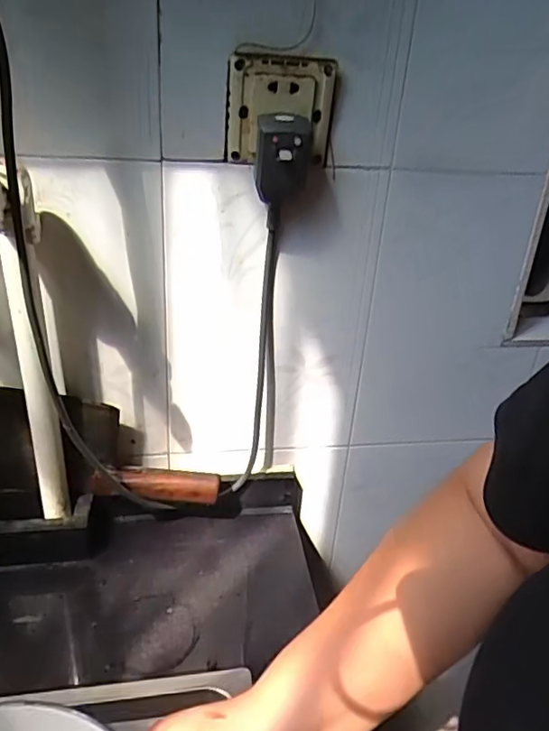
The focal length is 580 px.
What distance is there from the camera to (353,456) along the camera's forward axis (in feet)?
2.168

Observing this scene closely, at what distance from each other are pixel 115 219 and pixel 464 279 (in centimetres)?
34.5

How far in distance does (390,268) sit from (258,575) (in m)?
0.326

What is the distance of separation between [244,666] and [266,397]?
251 mm

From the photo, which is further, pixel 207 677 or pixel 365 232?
pixel 365 232

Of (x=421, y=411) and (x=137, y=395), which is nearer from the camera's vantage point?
(x=137, y=395)

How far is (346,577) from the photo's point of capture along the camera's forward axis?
745 mm

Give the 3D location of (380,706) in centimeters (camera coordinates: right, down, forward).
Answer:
(6.1, 19.5, 33.4)

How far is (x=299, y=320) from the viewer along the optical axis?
570 mm

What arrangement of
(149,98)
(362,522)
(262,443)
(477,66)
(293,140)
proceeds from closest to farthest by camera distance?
(293,140)
(477,66)
(149,98)
(262,443)
(362,522)

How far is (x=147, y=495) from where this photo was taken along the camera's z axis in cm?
58.6

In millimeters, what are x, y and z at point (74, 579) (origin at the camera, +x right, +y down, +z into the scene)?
(-195, 209, 569)

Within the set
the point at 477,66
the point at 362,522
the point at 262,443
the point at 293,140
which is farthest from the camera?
the point at 362,522

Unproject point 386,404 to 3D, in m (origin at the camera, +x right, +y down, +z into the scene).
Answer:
(0.123, 0.043, 0.639)

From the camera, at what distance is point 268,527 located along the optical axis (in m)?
0.629

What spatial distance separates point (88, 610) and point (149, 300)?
0.284 metres

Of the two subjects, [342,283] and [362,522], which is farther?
[362,522]

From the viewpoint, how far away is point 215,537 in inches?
24.20

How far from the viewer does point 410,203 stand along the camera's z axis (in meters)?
0.534

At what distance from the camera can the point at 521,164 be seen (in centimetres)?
53.5

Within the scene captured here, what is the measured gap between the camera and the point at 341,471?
2.181ft

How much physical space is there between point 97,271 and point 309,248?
0.192m

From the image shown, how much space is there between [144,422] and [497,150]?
425 millimetres
